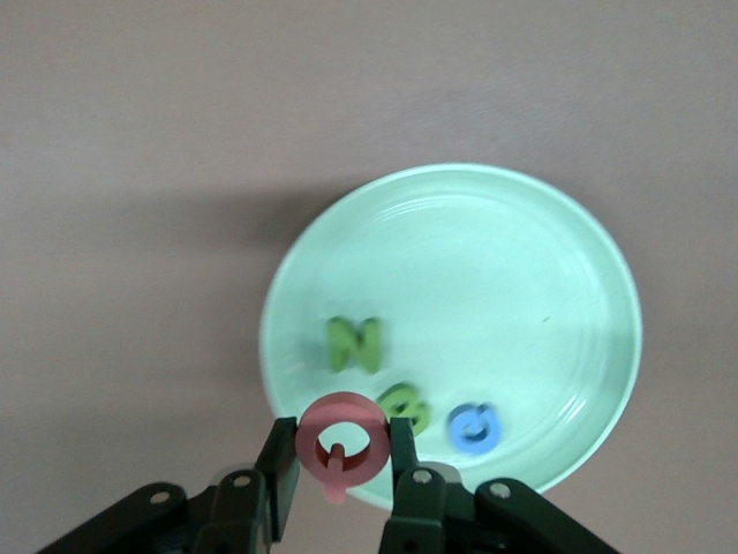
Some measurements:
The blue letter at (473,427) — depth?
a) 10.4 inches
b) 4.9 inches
a)
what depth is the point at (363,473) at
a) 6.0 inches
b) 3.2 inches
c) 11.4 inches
a)
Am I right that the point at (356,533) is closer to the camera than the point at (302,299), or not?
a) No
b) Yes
a)
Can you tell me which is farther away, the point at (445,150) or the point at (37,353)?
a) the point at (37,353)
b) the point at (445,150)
a)
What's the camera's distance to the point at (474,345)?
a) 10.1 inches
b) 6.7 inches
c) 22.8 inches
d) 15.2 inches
a)
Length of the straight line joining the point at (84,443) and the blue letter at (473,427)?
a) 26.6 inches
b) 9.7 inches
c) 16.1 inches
b)
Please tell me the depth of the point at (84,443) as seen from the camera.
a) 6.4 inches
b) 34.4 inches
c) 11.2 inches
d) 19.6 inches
c)
